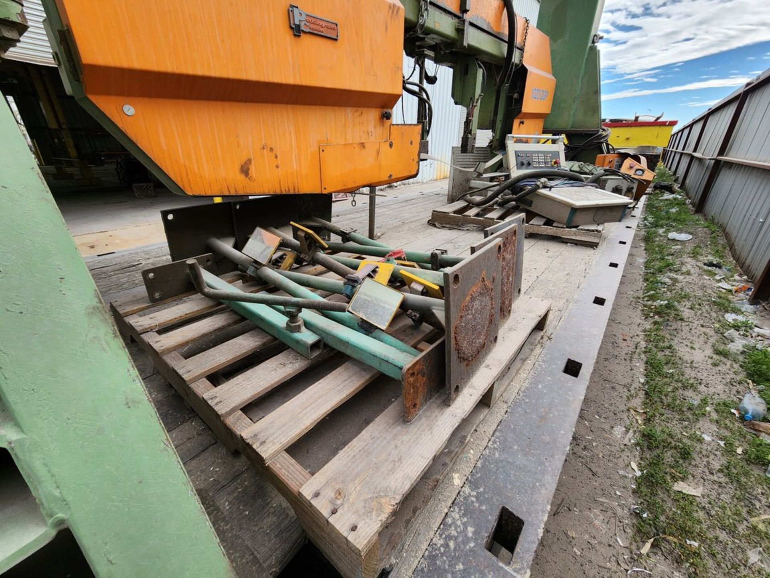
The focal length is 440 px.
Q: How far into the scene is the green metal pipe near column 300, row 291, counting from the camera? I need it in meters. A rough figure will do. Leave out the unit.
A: 1.6
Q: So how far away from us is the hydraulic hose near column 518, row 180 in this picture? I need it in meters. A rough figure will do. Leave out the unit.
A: 3.1
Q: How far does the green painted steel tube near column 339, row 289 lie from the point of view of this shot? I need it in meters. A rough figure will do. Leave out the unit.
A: 1.6
